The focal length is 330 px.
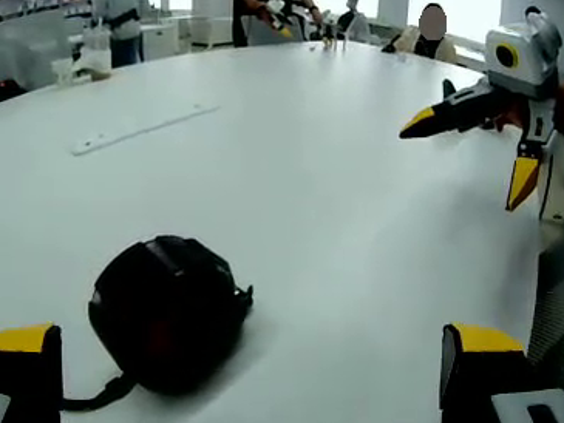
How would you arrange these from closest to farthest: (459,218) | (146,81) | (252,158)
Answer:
(459,218) < (252,158) < (146,81)

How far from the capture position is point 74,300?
232 millimetres

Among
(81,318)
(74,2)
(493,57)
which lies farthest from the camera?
(74,2)

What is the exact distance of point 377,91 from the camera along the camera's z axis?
0.844 meters

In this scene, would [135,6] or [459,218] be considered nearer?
[459,218]

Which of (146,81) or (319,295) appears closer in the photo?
(319,295)

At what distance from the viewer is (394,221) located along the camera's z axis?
1.152ft

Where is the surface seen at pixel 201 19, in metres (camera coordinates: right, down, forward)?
(-1.386, -3.368, 4.906)

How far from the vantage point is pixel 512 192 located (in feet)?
0.723

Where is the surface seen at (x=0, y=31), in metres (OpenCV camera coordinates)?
(-0.936, -0.577, 0.655)

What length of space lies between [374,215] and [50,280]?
344mm

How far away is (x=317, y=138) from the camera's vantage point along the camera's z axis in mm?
532

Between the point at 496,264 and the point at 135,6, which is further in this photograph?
the point at 135,6

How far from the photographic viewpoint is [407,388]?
19.7cm

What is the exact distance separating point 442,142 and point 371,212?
0.318m

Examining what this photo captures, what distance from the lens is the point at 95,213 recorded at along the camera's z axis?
327 mm

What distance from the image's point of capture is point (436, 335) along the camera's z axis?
0.232 m

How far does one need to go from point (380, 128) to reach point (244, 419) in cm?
54.7

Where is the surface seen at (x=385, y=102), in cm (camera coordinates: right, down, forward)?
(26.0, -26.4, 75.0)

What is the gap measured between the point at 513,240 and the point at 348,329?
25.2 centimetres

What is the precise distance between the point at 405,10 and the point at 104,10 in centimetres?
462.5

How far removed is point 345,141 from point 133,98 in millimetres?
500

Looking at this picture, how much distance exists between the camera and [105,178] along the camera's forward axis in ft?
1.276
